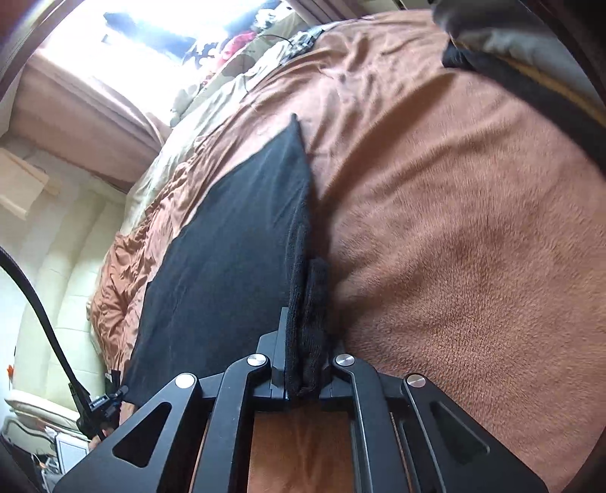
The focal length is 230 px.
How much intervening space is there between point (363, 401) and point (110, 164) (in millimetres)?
1928

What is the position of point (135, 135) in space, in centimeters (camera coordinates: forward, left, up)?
(115.5, 109.9, 78.7)

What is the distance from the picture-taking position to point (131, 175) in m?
1.353

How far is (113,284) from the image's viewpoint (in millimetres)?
793

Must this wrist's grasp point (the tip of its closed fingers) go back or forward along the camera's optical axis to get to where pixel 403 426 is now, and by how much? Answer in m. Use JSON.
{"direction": "back", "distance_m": 0.070}

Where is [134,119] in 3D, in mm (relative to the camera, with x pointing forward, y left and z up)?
(1022, 1027, 832)

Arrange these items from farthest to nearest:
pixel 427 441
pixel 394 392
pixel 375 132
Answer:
pixel 375 132 → pixel 394 392 → pixel 427 441

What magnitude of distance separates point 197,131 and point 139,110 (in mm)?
656

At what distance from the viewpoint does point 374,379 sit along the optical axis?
0.234 ft

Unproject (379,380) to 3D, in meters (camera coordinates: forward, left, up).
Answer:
(0.071, -0.027, -0.043)

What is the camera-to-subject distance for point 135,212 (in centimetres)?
100.3

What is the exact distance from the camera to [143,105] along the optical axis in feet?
3.277

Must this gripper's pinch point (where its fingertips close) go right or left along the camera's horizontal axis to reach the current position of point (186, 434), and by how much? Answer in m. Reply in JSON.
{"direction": "left", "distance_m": 0.035}

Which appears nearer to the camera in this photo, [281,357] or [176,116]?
[281,357]

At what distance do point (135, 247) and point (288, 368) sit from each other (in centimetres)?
107.6

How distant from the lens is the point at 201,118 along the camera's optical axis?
84.4 cm

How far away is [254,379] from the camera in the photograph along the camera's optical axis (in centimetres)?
7.6

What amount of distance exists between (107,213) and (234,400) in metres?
1.682

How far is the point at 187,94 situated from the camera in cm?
106.1

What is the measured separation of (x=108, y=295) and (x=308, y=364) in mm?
1090

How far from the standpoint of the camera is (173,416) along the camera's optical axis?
50 mm

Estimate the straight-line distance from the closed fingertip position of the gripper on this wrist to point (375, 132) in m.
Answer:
0.166

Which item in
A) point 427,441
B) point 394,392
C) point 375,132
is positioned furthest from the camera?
point 375,132

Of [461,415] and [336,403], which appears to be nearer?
[461,415]

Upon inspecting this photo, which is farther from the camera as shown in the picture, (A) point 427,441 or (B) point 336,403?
(B) point 336,403

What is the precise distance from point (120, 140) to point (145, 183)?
56.7cm

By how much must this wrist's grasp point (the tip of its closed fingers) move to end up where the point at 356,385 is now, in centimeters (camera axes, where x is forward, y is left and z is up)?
(-6.0, -1.7, -0.7)
